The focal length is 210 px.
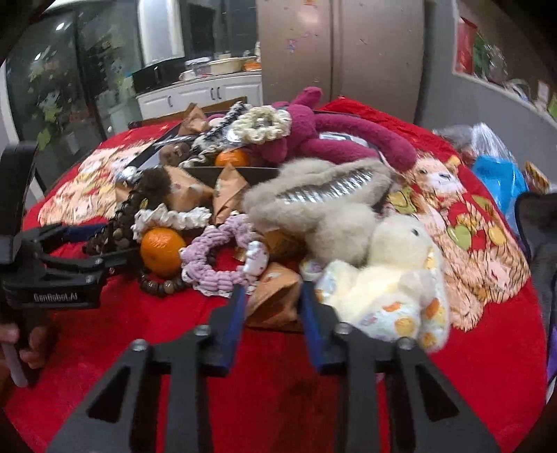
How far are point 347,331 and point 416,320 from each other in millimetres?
33

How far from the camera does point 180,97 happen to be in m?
1.457

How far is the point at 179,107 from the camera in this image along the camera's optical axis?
152.6 cm

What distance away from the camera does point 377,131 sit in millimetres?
214

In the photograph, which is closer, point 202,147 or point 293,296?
point 293,296

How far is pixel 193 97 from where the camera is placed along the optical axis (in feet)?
4.769

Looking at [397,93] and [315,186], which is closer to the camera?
[315,186]

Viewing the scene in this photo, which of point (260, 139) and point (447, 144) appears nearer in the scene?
point (260, 139)

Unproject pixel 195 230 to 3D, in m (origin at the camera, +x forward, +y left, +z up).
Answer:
(0.167, 0.063, 0.002)

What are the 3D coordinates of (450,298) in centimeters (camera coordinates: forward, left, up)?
(12.4, -14.6, -5.4)

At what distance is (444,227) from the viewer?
175mm

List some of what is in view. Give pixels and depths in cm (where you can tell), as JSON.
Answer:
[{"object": "magenta plush", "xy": [342, 151], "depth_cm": 20.4}, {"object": "tan paper packet", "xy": [275, 289], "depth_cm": 10.7}, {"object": "bead bracelet", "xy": [157, 286]}, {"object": "lilac scrunchie", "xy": [216, 265]}, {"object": "cream plush toy", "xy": [393, 279], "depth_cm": 9.8}]

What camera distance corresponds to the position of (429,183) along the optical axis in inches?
8.68

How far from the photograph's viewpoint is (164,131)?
0.419m

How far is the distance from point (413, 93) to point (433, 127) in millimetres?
223

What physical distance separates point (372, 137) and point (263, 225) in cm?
19.3

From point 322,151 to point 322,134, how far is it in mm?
51

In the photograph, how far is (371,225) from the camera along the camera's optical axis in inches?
5.00
